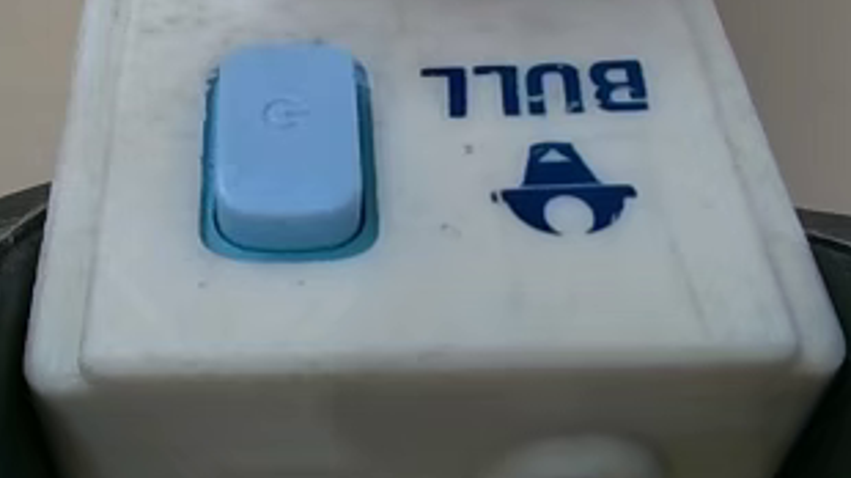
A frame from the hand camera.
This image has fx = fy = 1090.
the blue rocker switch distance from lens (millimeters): 82
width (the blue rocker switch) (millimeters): 11
